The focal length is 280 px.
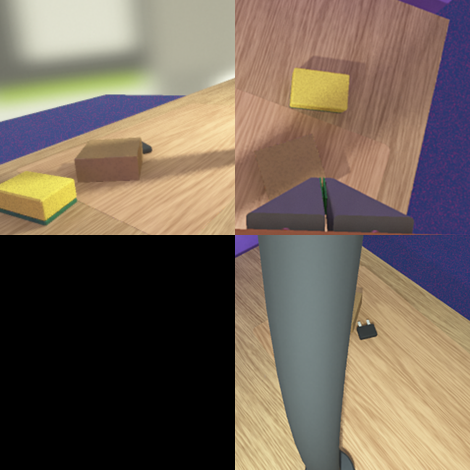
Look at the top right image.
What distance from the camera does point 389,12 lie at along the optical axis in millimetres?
567

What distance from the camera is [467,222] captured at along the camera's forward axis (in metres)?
1.397

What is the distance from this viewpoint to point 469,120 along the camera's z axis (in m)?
1.490

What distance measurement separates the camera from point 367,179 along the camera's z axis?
0.499 meters

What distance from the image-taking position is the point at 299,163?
42.5 cm

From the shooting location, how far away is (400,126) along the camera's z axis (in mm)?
537

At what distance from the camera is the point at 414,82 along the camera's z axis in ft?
1.839

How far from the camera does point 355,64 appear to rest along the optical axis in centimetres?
52.7
